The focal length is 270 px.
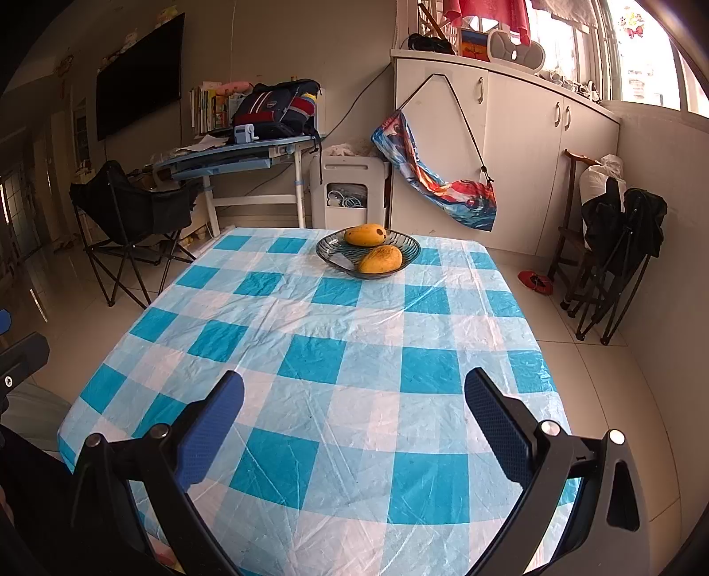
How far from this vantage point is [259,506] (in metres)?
0.133

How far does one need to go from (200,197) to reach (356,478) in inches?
63.88

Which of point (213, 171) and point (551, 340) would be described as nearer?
point (551, 340)

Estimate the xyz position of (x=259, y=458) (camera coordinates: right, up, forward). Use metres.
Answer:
(-0.070, -0.117, 0.165)

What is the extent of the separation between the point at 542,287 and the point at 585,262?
28.5 centimetres

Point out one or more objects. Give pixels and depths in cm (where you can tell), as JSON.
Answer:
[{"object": "dark glass bowl", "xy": [330, 255]}, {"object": "small white appliance", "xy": [350, 188], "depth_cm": 120.3}, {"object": "table", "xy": [336, 336], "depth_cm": 27.3}]

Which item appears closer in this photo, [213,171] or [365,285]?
[365,285]

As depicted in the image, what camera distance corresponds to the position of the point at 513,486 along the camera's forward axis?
0.134 meters

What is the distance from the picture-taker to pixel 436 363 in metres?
0.242

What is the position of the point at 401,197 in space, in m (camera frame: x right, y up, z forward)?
(0.213, 0.453, 1.174)

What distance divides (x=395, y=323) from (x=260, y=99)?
3.591ft

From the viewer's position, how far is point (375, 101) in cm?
110.3

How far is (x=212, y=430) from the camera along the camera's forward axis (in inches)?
3.04

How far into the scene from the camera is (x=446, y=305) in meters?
0.315

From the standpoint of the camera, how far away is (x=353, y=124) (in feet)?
3.922

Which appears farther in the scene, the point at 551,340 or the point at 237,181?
the point at 237,181

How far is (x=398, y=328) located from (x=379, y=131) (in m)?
0.994

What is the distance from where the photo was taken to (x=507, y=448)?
0.069 metres
